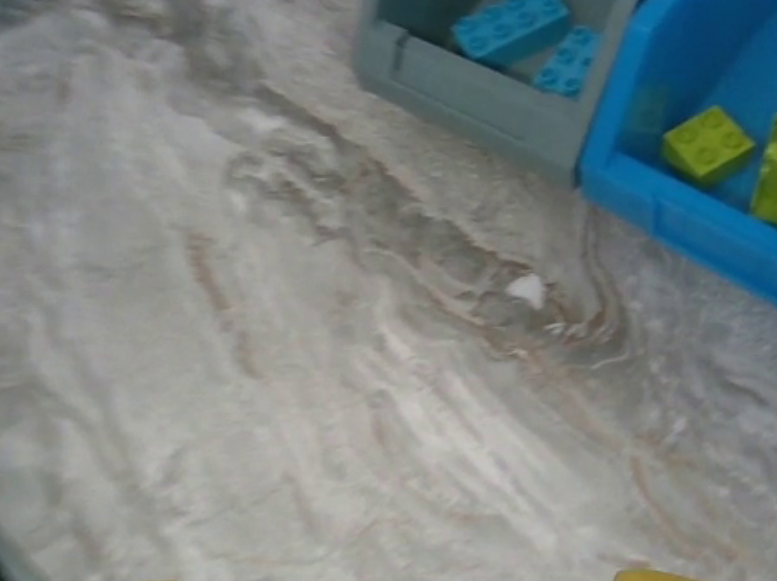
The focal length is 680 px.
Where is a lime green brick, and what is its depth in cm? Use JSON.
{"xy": [708, 147], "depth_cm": 34.4}
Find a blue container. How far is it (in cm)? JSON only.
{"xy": [743, 31], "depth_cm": 36.1}
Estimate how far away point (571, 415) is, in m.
0.342
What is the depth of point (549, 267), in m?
0.372
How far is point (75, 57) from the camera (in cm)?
54.0
